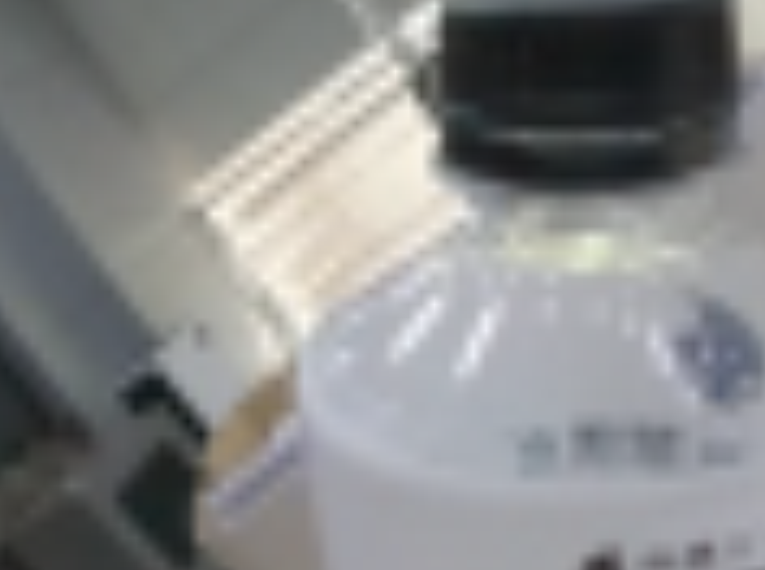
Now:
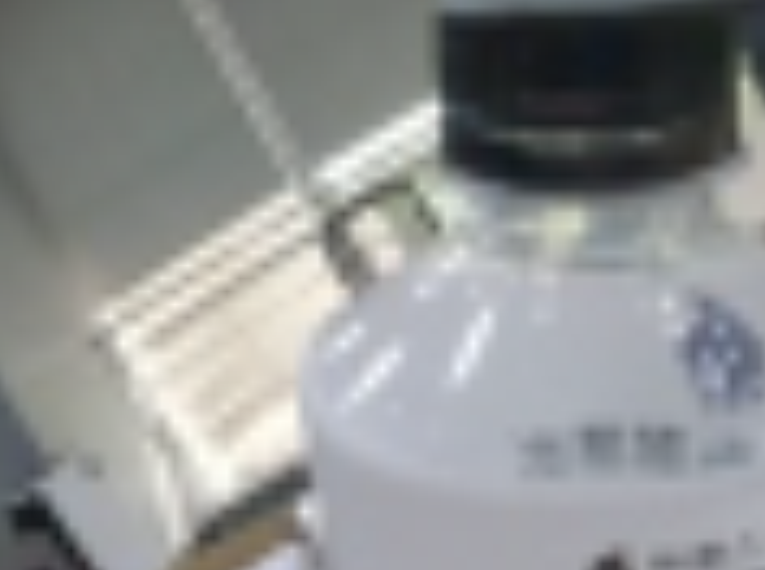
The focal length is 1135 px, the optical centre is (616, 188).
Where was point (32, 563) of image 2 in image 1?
[152, 439]
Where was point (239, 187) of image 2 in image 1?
[322, 50]
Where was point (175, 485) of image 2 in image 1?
[281, 352]
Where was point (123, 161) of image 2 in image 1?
[205, 39]
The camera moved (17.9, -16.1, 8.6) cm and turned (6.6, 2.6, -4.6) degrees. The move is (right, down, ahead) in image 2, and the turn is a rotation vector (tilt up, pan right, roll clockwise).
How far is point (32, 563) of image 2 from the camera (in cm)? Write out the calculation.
In image 1: (152, 439)
Lens distortion: too large to triangulate
Depth by eye ≈ 356.1 cm
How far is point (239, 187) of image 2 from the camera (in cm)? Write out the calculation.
In image 1: (322, 50)
Lens distortion: too large to triangulate
Depth by eye ≈ 515.6 cm
